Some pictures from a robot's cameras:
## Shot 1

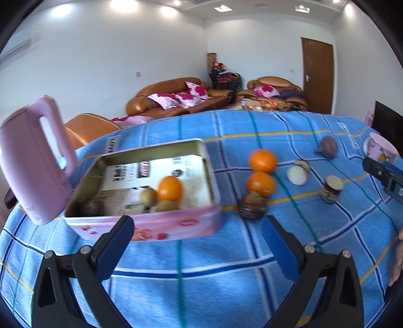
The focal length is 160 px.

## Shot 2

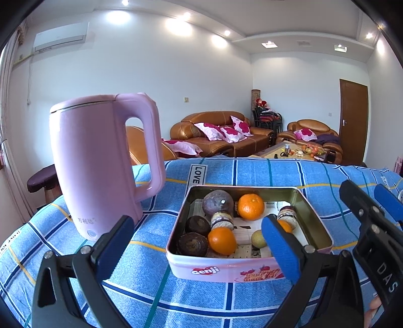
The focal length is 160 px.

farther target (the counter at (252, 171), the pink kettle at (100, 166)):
The counter.
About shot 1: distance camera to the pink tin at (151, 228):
14.6 cm.
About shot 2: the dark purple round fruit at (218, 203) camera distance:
22.6 cm.
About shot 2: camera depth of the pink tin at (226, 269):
13.3 cm.
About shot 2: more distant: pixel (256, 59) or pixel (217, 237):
Pixel (256, 59).
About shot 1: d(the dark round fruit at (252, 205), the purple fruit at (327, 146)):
23.9 cm.
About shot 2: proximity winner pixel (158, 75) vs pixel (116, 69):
Pixel (116, 69).
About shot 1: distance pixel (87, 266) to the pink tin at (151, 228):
10.0 cm.
